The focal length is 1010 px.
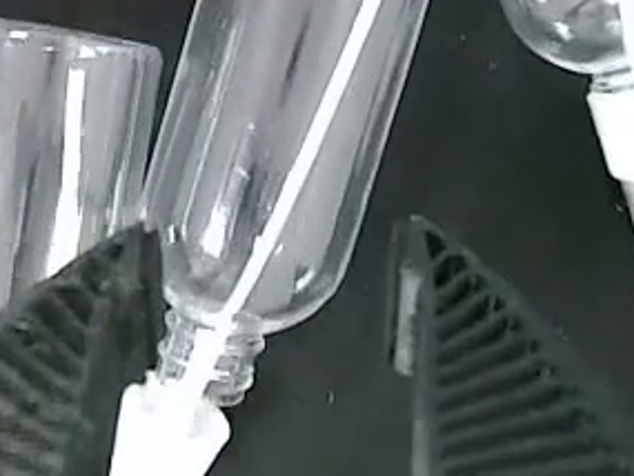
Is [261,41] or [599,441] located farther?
[261,41]

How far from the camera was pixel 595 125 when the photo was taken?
0.698 feet

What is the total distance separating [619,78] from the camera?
0.628ft

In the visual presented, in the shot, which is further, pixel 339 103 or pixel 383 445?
pixel 383 445

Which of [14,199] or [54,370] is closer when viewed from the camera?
[54,370]

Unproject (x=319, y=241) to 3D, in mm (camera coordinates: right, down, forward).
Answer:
(0, 1, 189)

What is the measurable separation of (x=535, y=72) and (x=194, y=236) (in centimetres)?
7.9

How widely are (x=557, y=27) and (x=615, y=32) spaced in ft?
0.034

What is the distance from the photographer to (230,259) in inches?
7.34

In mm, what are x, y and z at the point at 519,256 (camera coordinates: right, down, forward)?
(42, 4, 216)

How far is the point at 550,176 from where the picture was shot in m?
0.214

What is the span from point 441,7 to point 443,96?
1.8 cm

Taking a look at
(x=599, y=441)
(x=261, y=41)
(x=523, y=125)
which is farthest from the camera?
(x=523, y=125)

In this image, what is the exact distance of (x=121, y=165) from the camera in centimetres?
19.3

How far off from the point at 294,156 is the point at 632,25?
6.7cm

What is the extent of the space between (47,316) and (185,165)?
78 millimetres

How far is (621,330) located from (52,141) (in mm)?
124

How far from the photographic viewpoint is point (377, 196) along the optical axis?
21.2 centimetres

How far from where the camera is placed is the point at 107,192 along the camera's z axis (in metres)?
0.193

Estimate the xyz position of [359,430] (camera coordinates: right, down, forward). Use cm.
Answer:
(0.9, 4.0, 21.9)

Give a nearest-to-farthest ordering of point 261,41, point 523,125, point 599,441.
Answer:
point 599,441, point 261,41, point 523,125

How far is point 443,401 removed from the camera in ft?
0.346

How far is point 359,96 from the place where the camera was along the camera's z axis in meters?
0.183
